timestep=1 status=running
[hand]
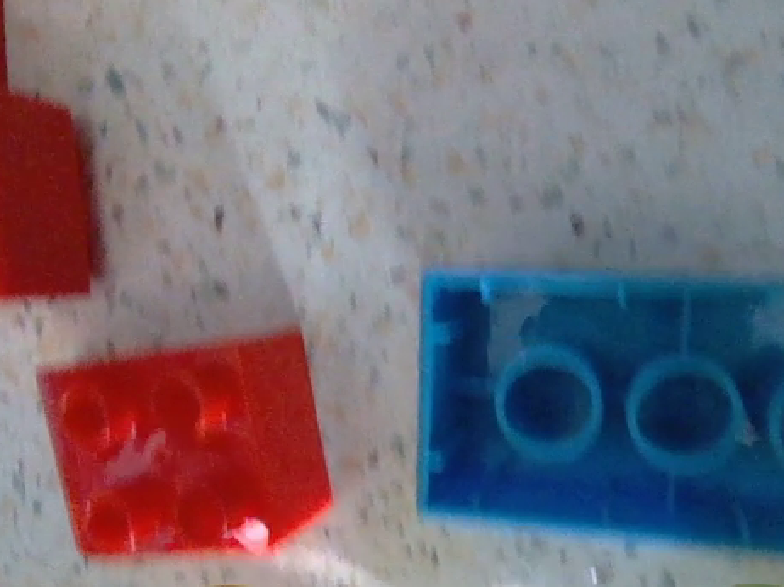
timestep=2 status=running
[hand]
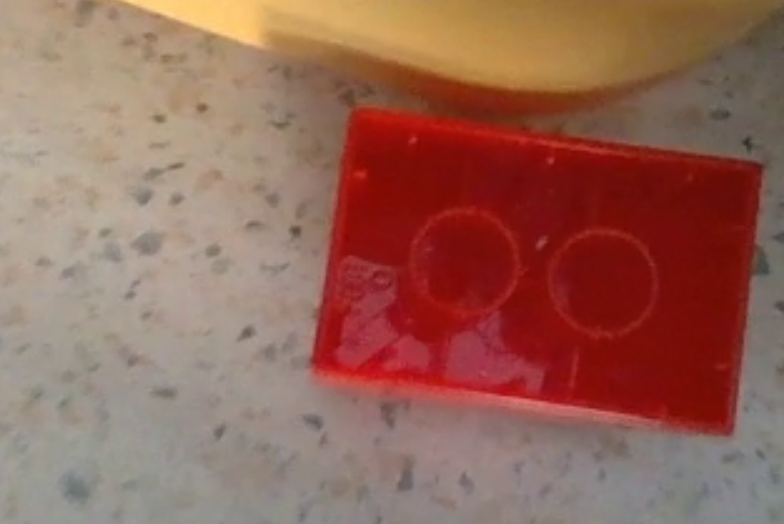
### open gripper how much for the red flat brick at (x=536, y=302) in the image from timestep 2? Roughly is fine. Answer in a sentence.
From the image, the width of the red flat brick at (x=536, y=302) in the image from timestep 2 is estimated at 3 centimetres.

